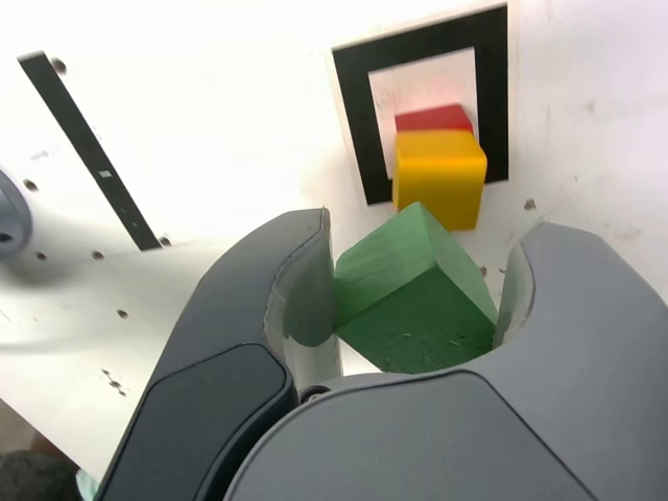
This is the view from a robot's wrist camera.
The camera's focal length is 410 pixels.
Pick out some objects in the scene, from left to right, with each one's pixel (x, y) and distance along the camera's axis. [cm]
1. yellow cube: [445, 171], 19.1 cm
2. red cube: [452, 116], 24.1 cm

